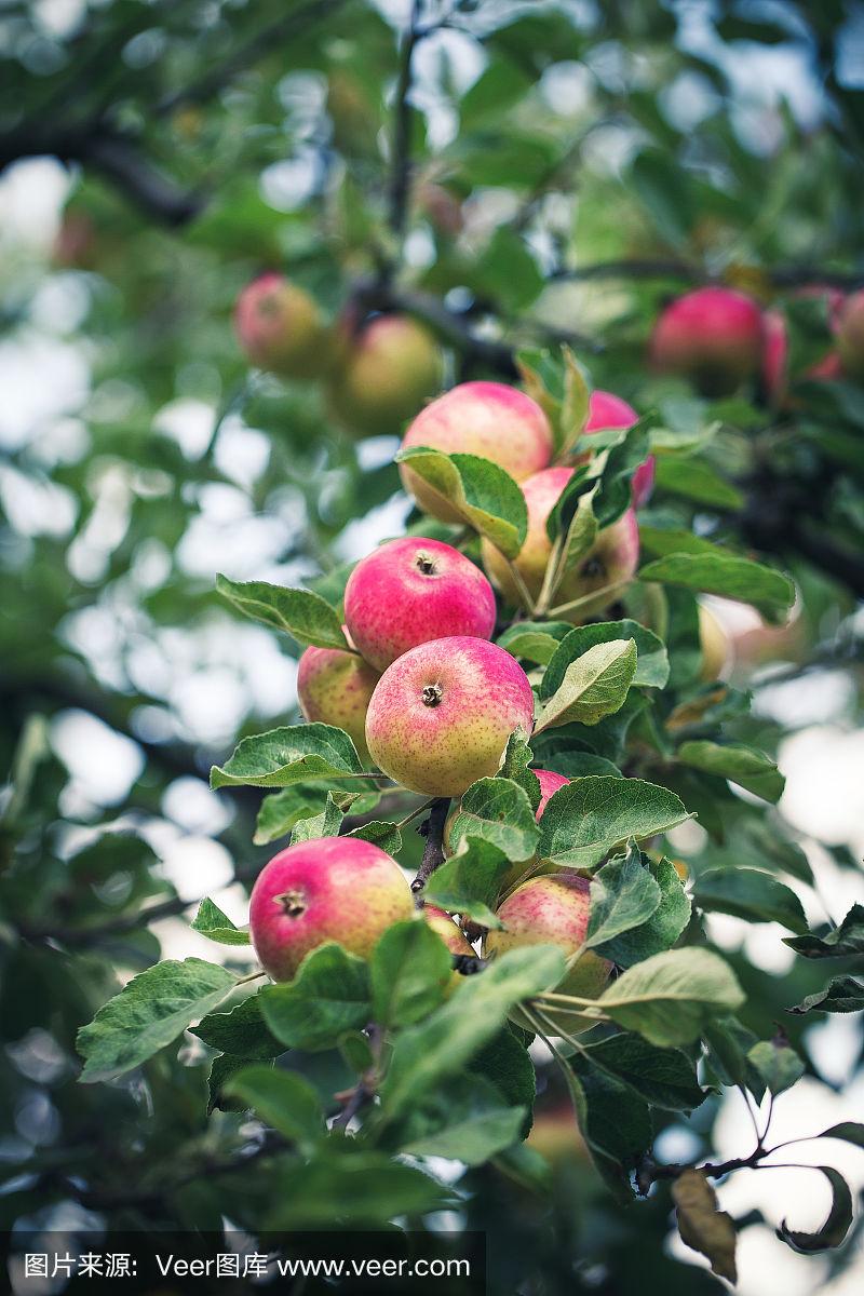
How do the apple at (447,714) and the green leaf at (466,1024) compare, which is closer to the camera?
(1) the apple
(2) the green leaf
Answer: 2
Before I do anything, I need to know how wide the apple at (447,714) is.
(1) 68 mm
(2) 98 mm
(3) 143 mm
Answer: 1
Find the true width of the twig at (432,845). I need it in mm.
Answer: 7 mm.
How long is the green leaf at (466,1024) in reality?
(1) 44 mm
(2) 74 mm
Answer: 2
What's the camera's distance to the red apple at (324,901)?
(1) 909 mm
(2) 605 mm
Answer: 2
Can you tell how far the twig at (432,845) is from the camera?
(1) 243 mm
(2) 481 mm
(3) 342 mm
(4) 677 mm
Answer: 4
